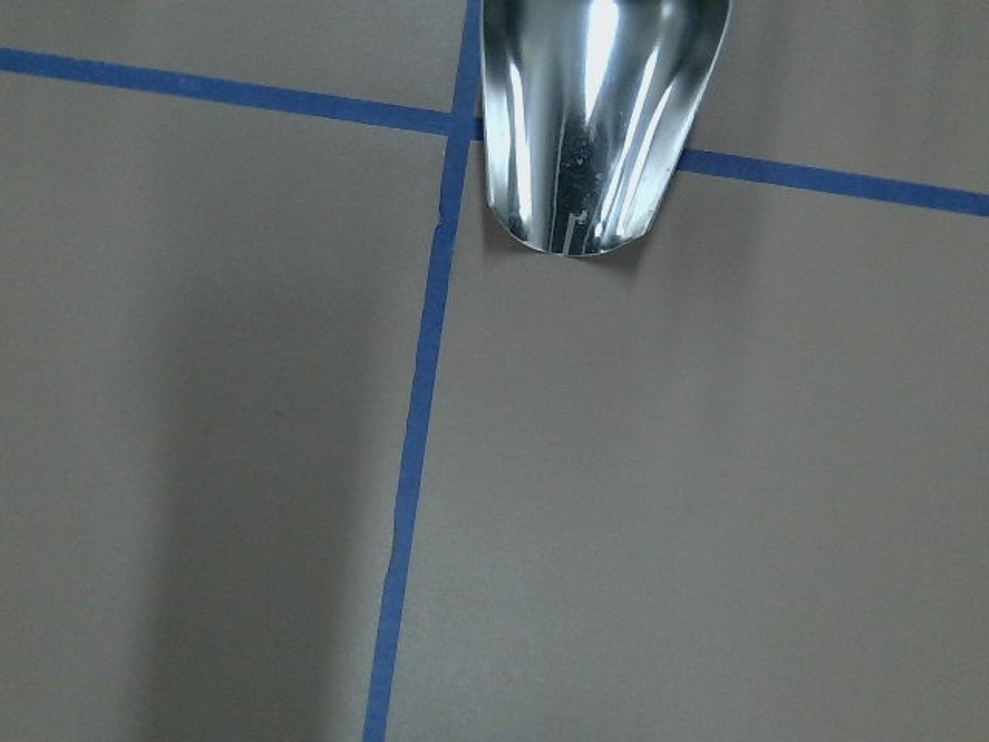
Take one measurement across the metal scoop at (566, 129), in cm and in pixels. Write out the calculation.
True span ≈ 8.7 cm
Endpoints: (482, 129), (691, 129)
Span in pixels = 691 - 482 = 209 px
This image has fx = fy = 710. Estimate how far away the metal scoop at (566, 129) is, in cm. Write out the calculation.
Distance from the camera = focal length * true span / span in pixels = 710 * 8.7 / 209 = 29.6 cm
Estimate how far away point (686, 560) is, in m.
0.330
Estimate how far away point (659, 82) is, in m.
0.293
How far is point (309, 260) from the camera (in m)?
0.319
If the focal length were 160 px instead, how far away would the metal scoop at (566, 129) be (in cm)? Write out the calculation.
Distance from the camera = focal length * true span / span in pixels = 160 * 8.7 / 209 = 6.7 cm
